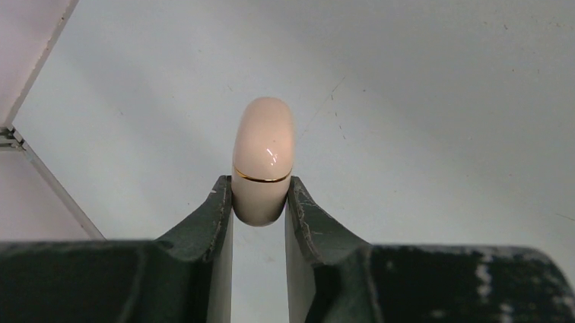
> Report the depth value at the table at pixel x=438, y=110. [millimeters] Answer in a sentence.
The z-distance from the camera to the table at pixel x=438, y=110 is 332 mm.
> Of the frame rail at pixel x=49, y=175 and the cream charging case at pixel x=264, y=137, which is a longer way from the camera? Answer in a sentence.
Between the frame rail at pixel x=49, y=175 and the cream charging case at pixel x=264, y=137, the greater distance from the camera belongs to the frame rail.
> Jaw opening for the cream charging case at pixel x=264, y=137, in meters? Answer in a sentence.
Width-wise, the cream charging case at pixel x=264, y=137 comes in at 0.023 m.
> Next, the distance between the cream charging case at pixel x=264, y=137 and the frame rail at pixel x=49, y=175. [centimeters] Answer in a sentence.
Measured in 3D, the distance from the cream charging case at pixel x=264, y=137 to the frame rail at pixel x=49, y=175 is 57.5 cm.
